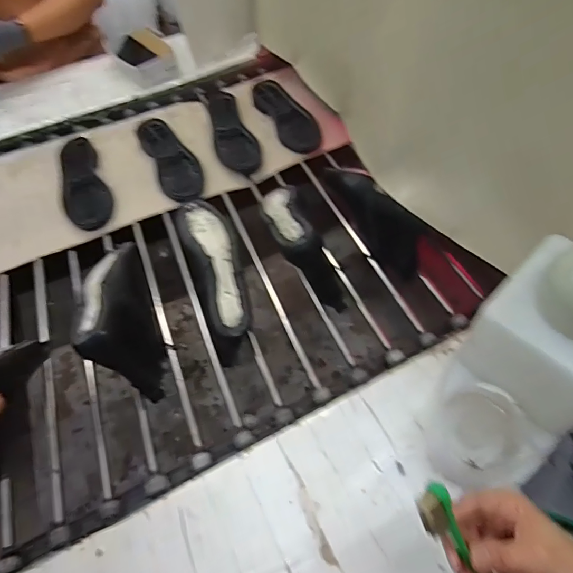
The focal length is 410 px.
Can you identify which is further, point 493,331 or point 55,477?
point 55,477

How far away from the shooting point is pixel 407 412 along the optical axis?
1.687 ft

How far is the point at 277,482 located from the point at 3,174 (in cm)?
81.1

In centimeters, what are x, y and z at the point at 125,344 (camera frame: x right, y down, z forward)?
(-21.0, 7.3, 56.1)

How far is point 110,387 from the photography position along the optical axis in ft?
2.539

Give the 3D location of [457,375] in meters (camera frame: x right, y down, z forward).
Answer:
(0.204, 0.104, 0.491)

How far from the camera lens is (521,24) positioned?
40.3cm

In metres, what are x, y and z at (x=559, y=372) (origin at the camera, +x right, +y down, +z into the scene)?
(0.255, 0.078, 0.381)

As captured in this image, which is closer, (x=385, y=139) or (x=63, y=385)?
(x=385, y=139)

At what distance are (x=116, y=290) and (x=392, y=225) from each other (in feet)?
1.417

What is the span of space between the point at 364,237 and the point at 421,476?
0.376 meters

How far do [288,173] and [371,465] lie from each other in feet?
1.836

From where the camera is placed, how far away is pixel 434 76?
51.9 cm

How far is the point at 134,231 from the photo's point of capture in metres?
0.751

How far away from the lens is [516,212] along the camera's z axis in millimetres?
501

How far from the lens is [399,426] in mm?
508

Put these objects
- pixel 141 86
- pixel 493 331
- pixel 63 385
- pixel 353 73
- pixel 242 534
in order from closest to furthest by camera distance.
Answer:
pixel 493 331 < pixel 242 534 < pixel 353 73 < pixel 63 385 < pixel 141 86

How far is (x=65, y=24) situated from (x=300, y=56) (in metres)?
0.619

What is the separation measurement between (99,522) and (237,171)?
61.1 centimetres

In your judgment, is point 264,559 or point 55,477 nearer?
point 264,559

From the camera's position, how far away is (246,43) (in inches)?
39.09

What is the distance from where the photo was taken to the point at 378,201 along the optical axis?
66.6 centimetres

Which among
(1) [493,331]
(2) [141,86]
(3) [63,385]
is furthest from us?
(2) [141,86]
